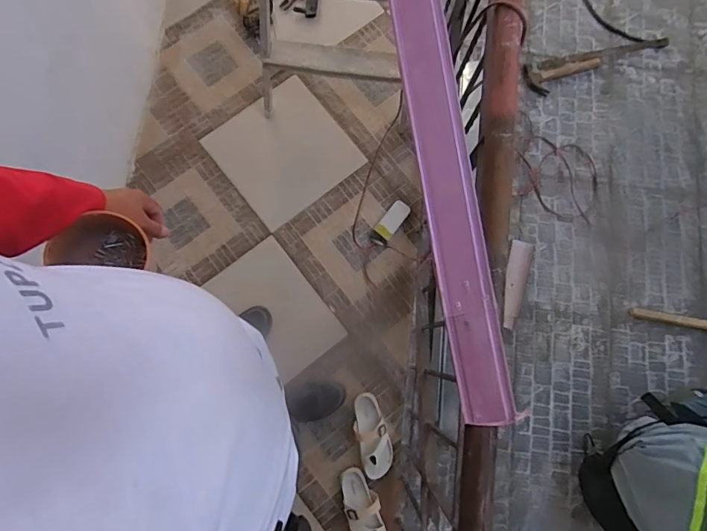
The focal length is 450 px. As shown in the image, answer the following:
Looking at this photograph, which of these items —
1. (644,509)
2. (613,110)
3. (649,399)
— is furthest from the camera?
(613,110)

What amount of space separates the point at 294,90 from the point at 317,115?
11.7 centimetres

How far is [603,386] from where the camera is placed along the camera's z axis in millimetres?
1411

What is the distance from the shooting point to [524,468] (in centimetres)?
136.4

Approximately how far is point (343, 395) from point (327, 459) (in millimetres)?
196

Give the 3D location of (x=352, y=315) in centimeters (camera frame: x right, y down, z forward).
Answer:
(-0.4, 16.1, 146.0)

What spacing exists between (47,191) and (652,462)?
135.5 cm

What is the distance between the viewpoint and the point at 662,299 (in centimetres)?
148.3

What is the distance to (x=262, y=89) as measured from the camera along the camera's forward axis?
159.7 cm

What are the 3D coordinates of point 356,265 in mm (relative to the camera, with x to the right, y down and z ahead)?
(11, 1, 1493)

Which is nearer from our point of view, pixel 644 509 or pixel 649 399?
pixel 644 509

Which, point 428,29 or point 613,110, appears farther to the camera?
point 613,110

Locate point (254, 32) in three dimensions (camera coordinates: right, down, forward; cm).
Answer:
(-35.0, -82.5, 159.4)

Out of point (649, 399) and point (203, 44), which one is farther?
point (203, 44)

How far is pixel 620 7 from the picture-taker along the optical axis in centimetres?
173.8

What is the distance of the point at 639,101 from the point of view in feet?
5.363

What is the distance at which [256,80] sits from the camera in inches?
62.79

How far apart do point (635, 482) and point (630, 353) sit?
1.448 feet

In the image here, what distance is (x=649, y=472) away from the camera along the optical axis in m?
1.120

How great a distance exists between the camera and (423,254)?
56.20 inches

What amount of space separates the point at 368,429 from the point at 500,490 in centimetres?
43.8

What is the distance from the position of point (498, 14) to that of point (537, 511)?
1.314m

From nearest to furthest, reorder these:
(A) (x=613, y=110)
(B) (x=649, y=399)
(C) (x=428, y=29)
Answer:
(C) (x=428, y=29)
(B) (x=649, y=399)
(A) (x=613, y=110)
